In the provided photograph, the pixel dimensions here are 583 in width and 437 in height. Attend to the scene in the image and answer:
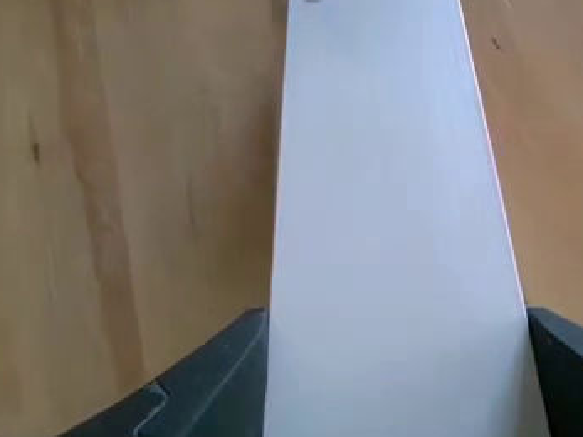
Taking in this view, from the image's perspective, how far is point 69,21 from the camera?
26.0 centimetres

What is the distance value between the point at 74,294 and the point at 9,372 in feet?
0.109

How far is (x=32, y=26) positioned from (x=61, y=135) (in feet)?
0.210

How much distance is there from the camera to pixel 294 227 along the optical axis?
0.352ft

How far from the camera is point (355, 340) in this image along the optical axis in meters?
0.093

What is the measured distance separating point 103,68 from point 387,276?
19.2cm

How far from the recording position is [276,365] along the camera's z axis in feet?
0.307

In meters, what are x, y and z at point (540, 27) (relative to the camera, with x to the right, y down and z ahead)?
(0.102, -0.078, 0.217)

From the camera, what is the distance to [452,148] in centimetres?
11.1

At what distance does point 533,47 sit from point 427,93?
0.123 m

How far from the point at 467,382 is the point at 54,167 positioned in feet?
0.635

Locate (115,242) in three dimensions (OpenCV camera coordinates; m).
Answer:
(-0.065, 0.009, 0.210)

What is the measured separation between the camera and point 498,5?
224 mm

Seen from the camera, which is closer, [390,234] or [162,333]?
[390,234]

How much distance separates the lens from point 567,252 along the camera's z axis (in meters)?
0.178

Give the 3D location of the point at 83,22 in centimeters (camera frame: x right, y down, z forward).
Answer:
(-9.2, -8.7, 25.9)

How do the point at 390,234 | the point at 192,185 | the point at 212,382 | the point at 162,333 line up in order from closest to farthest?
the point at 212,382, the point at 390,234, the point at 162,333, the point at 192,185

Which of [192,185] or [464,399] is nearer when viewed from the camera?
[464,399]

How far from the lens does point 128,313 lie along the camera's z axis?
0.198 meters

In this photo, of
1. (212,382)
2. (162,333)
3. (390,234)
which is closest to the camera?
(212,382)

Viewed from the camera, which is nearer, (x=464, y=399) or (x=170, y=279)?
(x=464, y=399)

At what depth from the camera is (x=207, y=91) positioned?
0.759ft

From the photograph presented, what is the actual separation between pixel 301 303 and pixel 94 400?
0.394 ft
